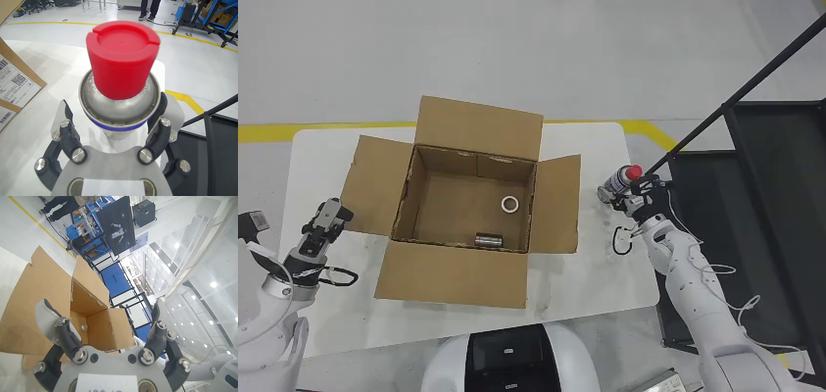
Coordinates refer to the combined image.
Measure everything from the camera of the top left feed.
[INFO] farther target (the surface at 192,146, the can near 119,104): The surface at 192,146.
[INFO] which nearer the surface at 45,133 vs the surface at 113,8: The surface at 45,133.
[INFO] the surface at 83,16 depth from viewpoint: 2242 mm.
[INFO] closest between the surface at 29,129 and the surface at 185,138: The surface at 29,129.
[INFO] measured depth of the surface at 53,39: 1645 mm.
